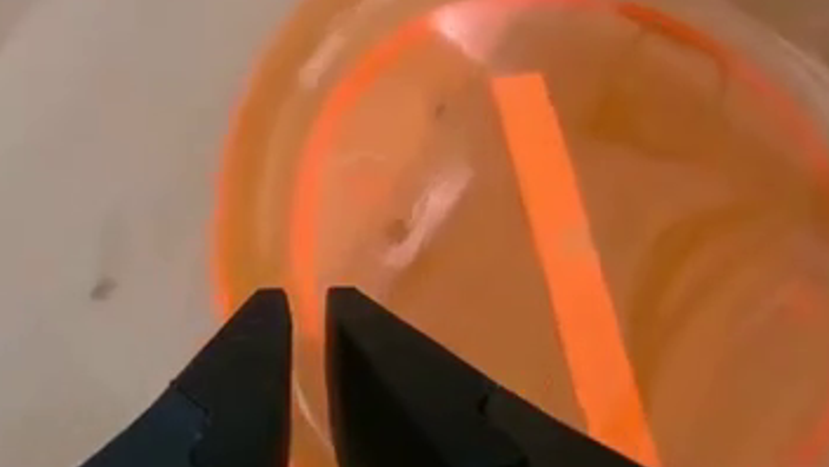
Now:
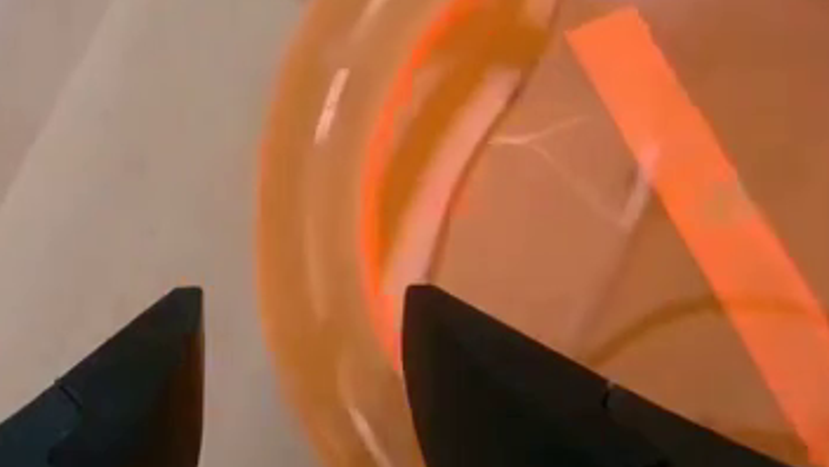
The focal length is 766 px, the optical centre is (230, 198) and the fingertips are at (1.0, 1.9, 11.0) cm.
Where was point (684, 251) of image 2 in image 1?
[539, 269]
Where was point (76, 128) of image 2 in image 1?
[48, 41]
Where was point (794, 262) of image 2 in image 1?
[610, 298]
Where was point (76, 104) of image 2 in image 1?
[53, 18]
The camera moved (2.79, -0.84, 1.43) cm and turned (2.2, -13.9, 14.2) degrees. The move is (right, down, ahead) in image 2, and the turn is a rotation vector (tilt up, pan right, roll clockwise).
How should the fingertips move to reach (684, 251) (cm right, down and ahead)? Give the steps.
Match in image 1: (539, 269)
Lens distortion: small
With the camera's turn undone = (539, 269) rotated by (-2.2, 13.9, -14.2) degrees = (797, 196)
Parallax in x = 797 − 684 = 113 px
Pixels from centre = 797 − 230 = 567 px
Depth = (focal length × move right − pixels from centre × move ahead) / parallax = (766 × 2.79 − 567 × 1.43) / 113 = (2137.14 − 810.81) / 113 = 1326.33 / 113 = 11.7 cm
Right of the camera = (x − centre x) × depth / focal length = (684 − 230) × 11.7 / 766 = 6.9 cm
Down from the camera = (y − centre y) × depth / focal length = (251 − 198) × 11.7 / 766 = 0.8 cm
From the fingertips = (right, down, depth) − fingertips = (6.9, 0.8, 11.7) − (1.0, 1.9, 11.0) = (5.9, -1.1, 0.7) cm
Would the fingertips close on that exact spot? no
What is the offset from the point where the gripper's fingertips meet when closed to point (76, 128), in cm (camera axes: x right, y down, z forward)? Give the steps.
Match in image 1: (48, 41)
Lens distortion: small
With the camera's turn undone = (48, 41) rotated by (-2.2, 13.9, -14.2) degrees = (208, 101)
Parallax in x = 208 − 76 = 132 px
Pixels from centre = 208 − 230 = -22 px
Depth = (focal length × move right − pixels from centre × move ahead) / parallax = (766 × 2.79 − (-22) × 1.43) / 132 = (2137.14 − (-31.46)) / 132 = 2168.6 / 132 = 16.4 cm
Right of the camera = (x − centre x) × depth / focal length = (76 − 230) × 16.4 / 766 = -3.3 cm
Down from the camera = (y − centre y) × depth / focal length = (128 − 198) × 16.4 / 766 = -1.5 cm
From the fingertips = (right, down, depth) − fingertips = (-3.3, -1.5, 16.4) − (1.0, 1.9, 11.0) = (-4.3, -3.4, 5.4) cm
Would the fingertips close on that exact spot? no
